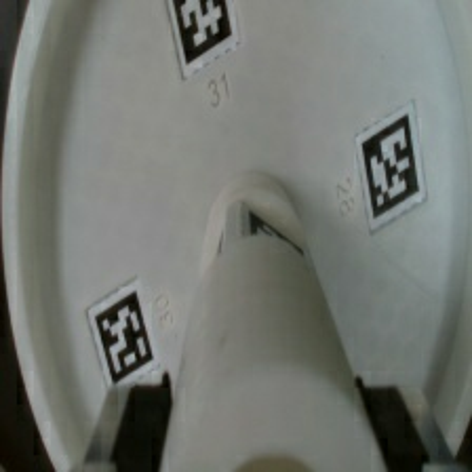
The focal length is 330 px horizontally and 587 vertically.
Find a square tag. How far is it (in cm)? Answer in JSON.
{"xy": [388, 154], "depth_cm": 14.3}
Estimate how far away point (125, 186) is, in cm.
14.5
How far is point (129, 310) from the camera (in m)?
0.152
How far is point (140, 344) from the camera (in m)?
0.154
